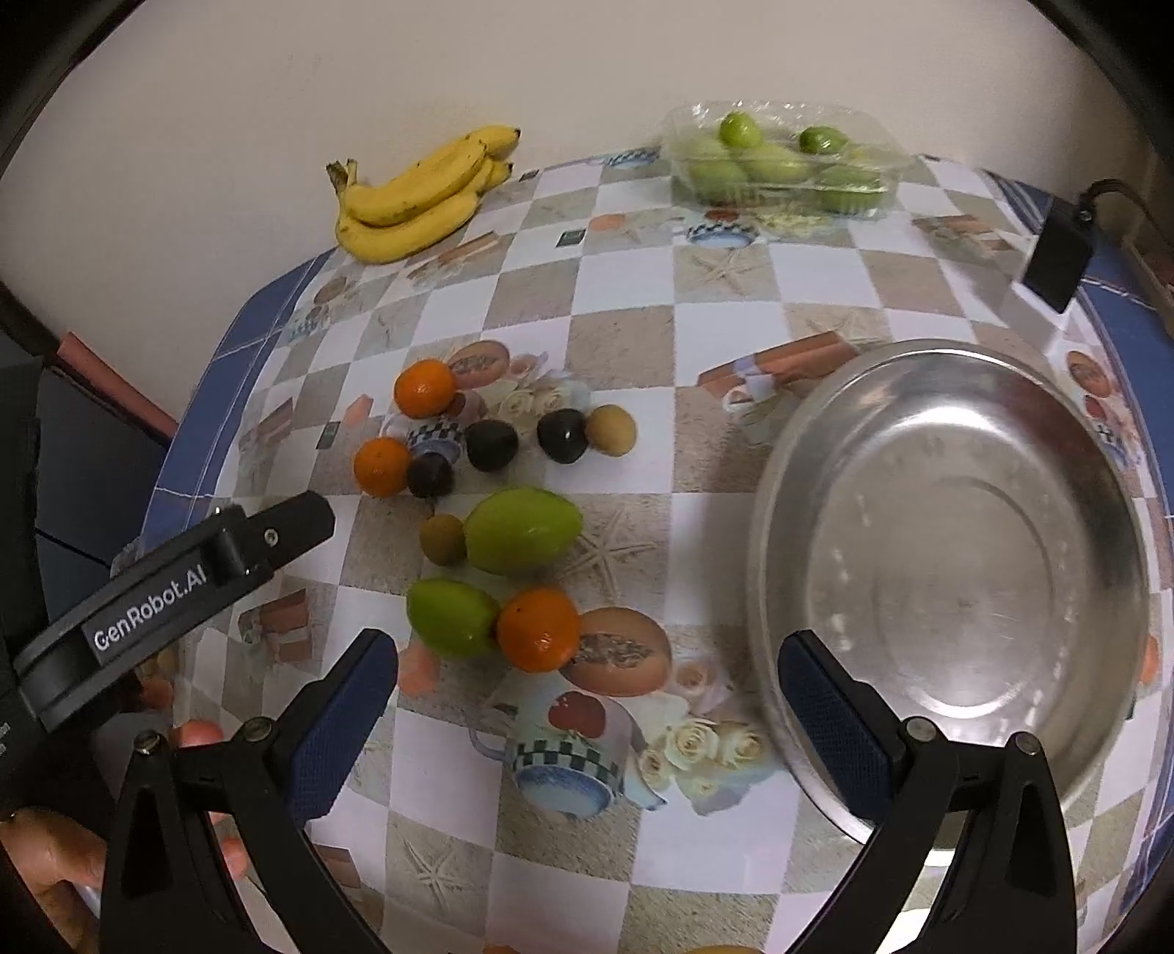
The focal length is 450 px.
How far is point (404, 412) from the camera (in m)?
0.259
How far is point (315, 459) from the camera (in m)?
0.305
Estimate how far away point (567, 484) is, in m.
0.230
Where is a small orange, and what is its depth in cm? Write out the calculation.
Position in the image: (540, 621)
Edges: (496, 630), (580, 630)
Size in the image = 580 - 496 = 84 px
Physical size ~ 3.5 cm
Distance from the camera = focal length * physical size / size in the image = 450 * 3.5 / 84 = 18.8 cm
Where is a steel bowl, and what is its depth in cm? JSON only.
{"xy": [943, 521], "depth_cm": 16.3}
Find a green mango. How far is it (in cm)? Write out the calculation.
Position in the image: (519, 528)
Edges: (465, 536), (581, 524)
Size in the image = sqrt((581 - 465)**2 + (536 - 524)**2) = 117 px
Physical size ~ 5.2 cm
Distance from the camera = focal length * physical size / size in the image = 450 * 5.2 / 117 = 20.0 cm
